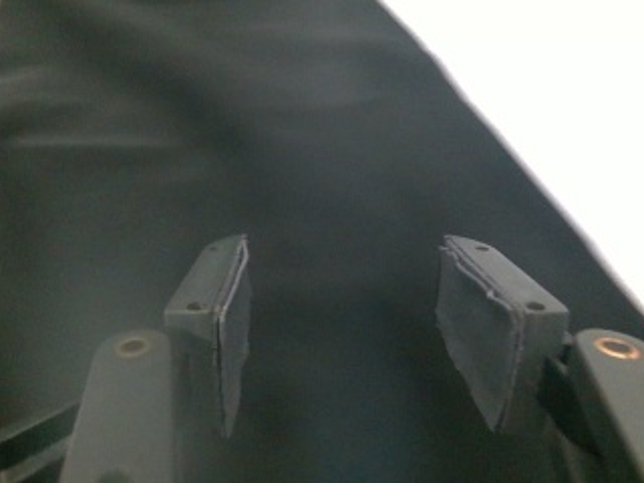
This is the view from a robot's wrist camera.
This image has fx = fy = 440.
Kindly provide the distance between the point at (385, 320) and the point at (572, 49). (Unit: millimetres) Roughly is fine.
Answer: 166 mm
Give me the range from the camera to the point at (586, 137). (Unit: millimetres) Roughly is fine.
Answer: 181 mm
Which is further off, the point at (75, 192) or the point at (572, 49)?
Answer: The point at (572, 49)
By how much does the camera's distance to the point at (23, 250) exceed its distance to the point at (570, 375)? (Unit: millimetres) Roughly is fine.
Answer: 90 mm
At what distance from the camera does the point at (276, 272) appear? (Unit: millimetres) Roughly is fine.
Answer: 158 mm
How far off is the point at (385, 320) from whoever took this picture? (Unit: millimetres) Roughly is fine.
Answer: 144 mm
